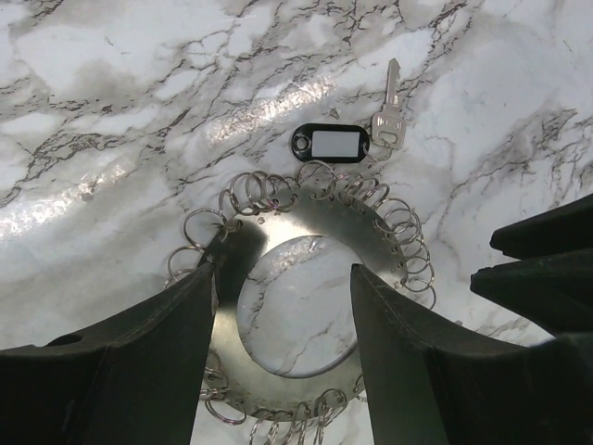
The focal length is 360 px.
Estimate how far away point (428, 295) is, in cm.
24.7
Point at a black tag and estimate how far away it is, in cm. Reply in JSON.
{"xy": [331, 144], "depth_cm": 20.8}
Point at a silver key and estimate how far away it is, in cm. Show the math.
Location: (389, 111)
Endpoints: (387, 69), (387, 146)
Size in the image = 146 − 69 = 77 px
Physical size ≈ 4.6 cm
Distance = focal length × physical size / size in the image = 360 × 4.6 / 77 = 21.5 cm
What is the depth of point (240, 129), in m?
0.192
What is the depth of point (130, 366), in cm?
7.2
